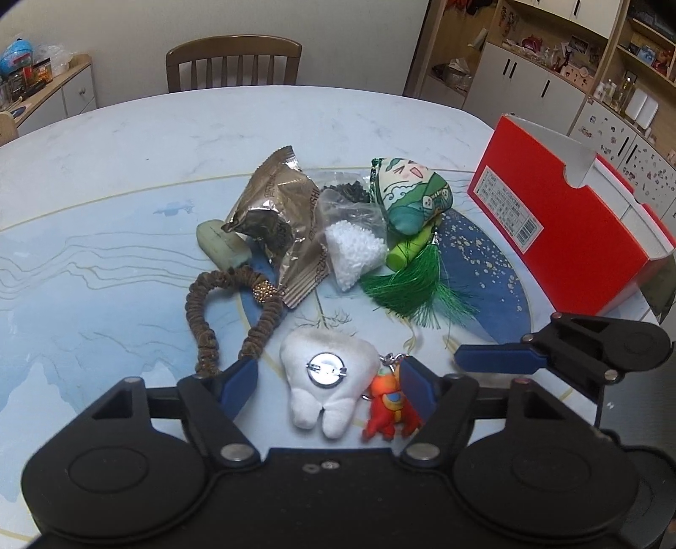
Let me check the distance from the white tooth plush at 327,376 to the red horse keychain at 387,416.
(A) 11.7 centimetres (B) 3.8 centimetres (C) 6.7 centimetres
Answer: (B)
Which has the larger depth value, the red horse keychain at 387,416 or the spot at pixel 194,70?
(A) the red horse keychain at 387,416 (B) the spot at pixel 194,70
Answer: (B)
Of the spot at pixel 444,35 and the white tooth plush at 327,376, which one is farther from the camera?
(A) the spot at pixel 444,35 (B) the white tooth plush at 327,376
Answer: (A)
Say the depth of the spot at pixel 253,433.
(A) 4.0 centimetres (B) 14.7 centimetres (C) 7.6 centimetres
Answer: (B)
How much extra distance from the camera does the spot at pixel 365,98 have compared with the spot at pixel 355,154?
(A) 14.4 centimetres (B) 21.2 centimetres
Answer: (A)
